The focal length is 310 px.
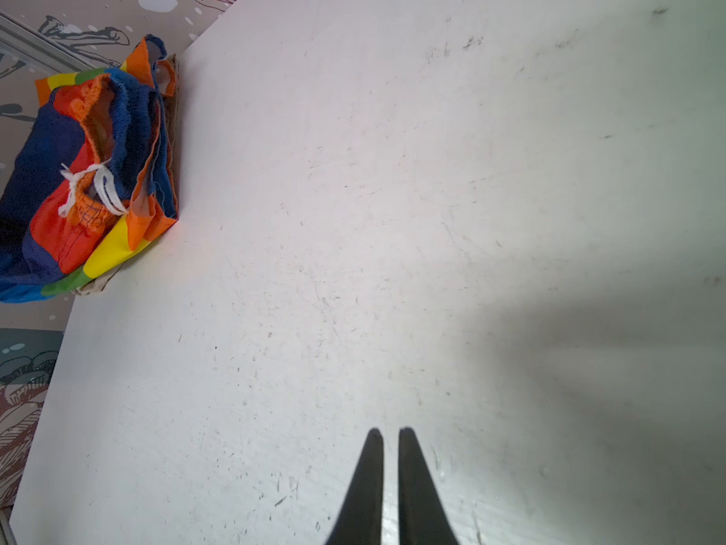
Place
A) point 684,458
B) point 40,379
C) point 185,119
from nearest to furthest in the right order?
1. point 684,458
2. point 185,119
3. point 40,379

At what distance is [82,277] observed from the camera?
0.426 meters

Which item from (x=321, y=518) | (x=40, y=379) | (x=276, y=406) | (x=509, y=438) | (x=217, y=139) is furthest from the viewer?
(x=40, y=379)

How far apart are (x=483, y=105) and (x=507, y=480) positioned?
166mm

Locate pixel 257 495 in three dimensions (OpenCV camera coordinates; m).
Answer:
(-0.066, 0.132, 0.202)

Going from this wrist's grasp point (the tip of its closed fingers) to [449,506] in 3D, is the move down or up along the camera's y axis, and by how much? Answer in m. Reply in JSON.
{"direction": "down", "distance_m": 0.044}

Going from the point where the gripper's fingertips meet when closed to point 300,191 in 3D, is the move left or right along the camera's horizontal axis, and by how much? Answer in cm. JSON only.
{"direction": "left", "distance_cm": 5.5}

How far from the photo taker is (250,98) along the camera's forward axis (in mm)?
332

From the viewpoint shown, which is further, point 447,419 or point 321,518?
point 321,518

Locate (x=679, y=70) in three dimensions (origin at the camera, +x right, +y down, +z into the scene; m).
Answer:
(0.123, -0.074, 0.106)

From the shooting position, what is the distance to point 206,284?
11.95 inches

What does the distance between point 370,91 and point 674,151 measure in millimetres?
177

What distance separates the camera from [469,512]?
12.3 cm

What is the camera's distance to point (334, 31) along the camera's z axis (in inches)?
10.28

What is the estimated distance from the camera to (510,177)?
0.140 metres

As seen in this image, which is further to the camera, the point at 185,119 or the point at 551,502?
the point at 185,119

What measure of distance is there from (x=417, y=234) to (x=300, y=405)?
0.399ft

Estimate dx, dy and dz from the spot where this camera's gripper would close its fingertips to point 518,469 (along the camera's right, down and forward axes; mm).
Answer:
(53, 23, 21)

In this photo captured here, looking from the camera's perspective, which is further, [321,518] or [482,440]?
[321,518]

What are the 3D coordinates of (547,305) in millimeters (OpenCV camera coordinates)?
(77, 13, 120)

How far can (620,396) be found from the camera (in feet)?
0.328

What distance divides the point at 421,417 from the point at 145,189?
381 mm

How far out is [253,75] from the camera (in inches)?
13.35

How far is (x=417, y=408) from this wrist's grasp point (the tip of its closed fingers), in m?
0.056

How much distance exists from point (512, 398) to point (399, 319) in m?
0.064

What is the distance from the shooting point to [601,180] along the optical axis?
0.380 ft
